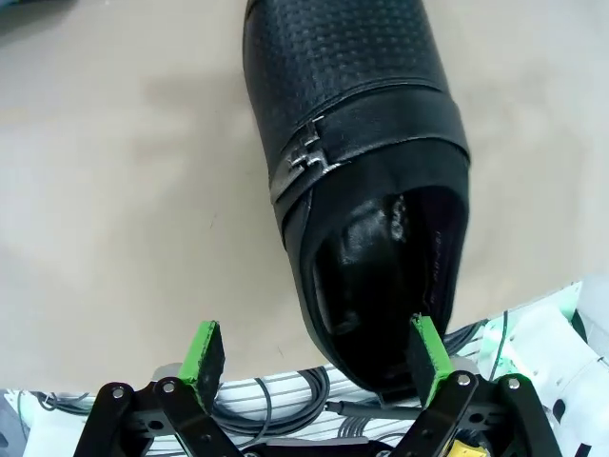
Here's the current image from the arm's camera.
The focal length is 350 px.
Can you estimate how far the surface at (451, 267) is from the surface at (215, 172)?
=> 13.6 cm.
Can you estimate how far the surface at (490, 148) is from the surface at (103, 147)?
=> 25.2 cm.
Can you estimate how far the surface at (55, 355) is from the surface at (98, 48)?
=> 23.8 cm.
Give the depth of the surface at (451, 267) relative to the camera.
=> 13.4 cm.
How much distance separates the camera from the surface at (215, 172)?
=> 19.3 cm.
